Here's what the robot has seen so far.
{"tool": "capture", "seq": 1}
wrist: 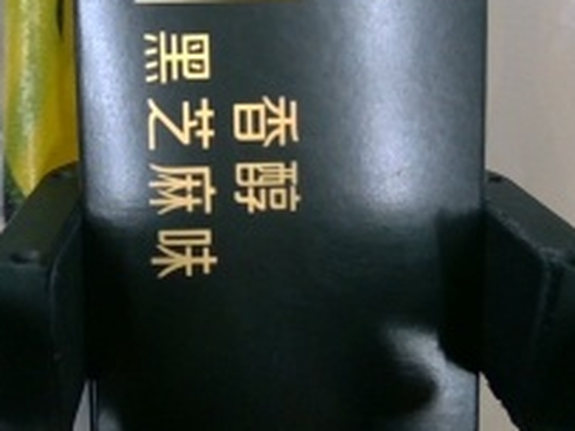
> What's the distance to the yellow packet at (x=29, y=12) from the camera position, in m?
~0.08 m
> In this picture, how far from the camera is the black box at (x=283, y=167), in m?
~0.08 m
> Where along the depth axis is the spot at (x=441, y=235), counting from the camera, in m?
~0.09 m
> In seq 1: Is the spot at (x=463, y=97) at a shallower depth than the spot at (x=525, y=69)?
Yes
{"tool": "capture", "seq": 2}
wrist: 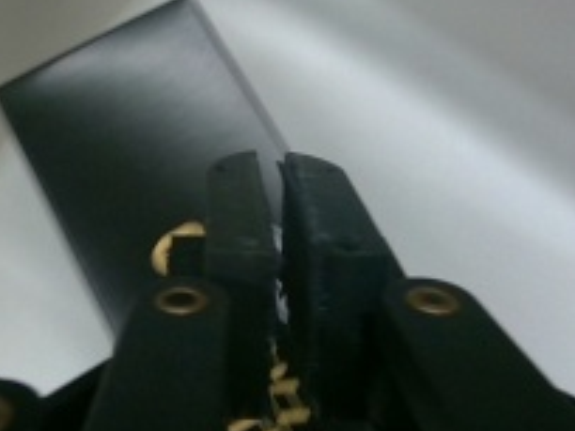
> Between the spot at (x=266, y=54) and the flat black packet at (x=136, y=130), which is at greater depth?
The spot at (x=266, y=54)
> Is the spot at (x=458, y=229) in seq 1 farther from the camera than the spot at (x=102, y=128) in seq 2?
No
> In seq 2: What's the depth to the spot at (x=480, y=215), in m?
~0.19 m
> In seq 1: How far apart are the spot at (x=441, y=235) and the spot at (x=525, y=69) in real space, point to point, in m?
~0.08 m
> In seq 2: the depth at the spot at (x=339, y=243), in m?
~0.08 m
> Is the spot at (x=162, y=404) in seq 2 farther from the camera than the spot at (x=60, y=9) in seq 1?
No
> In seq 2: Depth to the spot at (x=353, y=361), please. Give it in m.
~0.08 m
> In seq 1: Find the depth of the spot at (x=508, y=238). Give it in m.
~0.08 m
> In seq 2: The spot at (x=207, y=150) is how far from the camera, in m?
~0.12 m
